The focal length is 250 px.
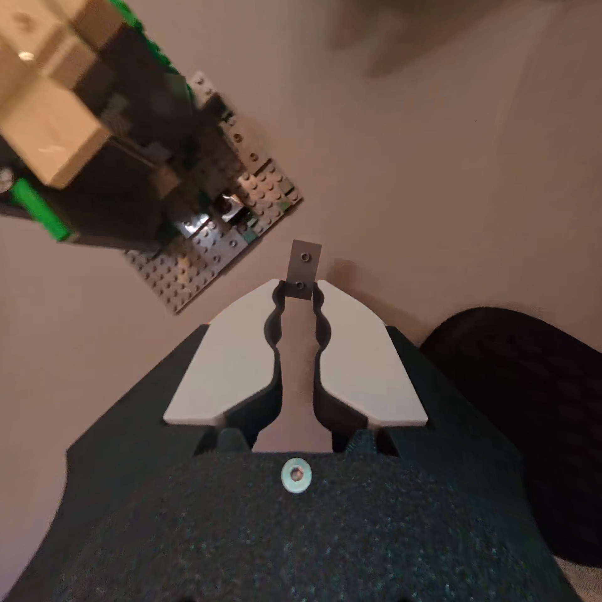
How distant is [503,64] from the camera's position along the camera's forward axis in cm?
15.1

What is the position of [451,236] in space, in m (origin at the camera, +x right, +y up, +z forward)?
(0.099, 0.043, 0.166)

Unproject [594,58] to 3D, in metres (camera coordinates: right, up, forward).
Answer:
(0.169, 0.140, 0.146)

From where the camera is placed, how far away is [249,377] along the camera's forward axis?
0.073 m

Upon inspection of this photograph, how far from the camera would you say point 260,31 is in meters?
0.165

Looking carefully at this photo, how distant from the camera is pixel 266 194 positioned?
17.5 cm

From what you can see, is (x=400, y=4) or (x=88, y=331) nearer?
(x=400, y=4)

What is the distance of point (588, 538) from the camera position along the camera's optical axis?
15.7cm

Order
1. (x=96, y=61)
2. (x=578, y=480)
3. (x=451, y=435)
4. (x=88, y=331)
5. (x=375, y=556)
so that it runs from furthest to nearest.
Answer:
1. (x=88, y=331)
2. (x=578, y=480)
3. (x=96, y=61)
4. (x=451, y=435)
5. (x=375, y=556)

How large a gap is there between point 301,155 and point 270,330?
0.133 meters

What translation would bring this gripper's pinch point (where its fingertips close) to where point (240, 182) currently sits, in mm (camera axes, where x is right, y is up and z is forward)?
(-41, 73, 31)

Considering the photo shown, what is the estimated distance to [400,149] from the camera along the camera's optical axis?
0.536 ft

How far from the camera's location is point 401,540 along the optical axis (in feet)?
0.136

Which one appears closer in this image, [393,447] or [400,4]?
[393,447]

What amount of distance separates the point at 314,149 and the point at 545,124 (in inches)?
5.49

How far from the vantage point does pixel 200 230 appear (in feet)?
0.598

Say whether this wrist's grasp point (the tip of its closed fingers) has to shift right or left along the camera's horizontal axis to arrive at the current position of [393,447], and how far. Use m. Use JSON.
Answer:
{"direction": "right", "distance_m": 0.023}

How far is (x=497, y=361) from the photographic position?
153mm

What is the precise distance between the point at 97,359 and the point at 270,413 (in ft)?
0.677

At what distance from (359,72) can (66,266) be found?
25.5 cm

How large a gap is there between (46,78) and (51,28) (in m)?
0.022

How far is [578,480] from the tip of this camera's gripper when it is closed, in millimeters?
207

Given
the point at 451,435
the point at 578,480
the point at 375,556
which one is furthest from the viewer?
the point at 578,480

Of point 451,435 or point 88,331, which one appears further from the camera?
point 88,331

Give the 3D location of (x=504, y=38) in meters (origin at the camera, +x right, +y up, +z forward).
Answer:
(0.121, 0.156, 0.150)

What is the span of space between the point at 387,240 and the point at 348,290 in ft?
0.139

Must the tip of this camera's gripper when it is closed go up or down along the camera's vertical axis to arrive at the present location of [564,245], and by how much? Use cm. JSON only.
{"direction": "up", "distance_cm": 2.6}
